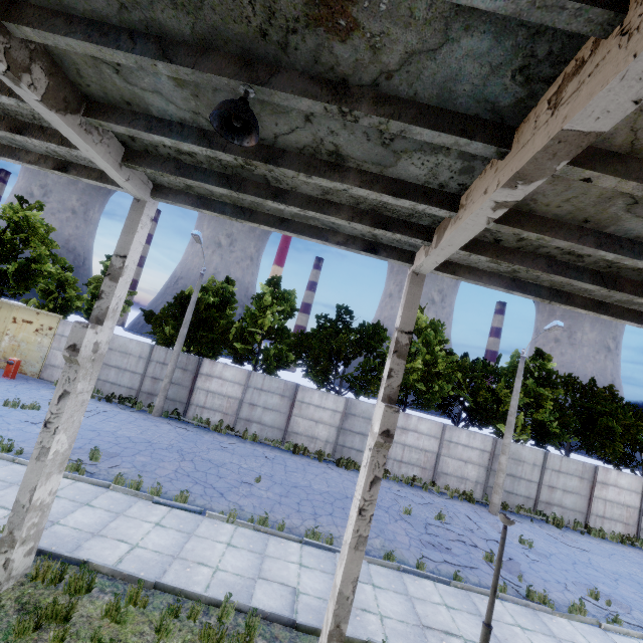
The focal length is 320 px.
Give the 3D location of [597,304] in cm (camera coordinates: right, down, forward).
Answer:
(565, -34, 659)

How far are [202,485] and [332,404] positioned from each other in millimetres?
9063

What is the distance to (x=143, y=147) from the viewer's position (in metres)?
5.61

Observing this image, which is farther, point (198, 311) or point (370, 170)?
point (198, 311)

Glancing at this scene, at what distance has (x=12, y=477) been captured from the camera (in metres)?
8.98

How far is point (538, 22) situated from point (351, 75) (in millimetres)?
1692

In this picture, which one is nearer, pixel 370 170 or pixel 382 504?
pixel 370 170

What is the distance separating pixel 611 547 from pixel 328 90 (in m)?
24.7

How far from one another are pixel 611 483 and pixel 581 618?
13467mm

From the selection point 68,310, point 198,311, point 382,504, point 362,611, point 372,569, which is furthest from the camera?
point 68,310

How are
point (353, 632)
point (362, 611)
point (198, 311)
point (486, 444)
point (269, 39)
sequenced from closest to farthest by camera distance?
1. point (269, 39)
2. point (353, 632)
3. point (362, 611)
4. point (486, 444)
5. point (198, 311)

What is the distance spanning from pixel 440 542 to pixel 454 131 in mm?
13768

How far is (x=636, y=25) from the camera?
204 cm

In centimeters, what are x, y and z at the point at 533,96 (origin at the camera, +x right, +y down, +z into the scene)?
(205, -216, 310)

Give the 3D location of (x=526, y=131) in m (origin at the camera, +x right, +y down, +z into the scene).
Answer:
(2.02, -1.87, 3.17)

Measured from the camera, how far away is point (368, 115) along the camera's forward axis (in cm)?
344

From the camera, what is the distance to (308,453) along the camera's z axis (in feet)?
60.5

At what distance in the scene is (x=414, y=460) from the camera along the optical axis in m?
18.9

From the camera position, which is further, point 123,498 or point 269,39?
point 123,498

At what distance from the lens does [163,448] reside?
13.9 m

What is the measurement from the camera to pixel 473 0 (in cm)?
229

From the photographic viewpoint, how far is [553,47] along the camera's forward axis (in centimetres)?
268

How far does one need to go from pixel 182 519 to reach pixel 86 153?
9.26 m
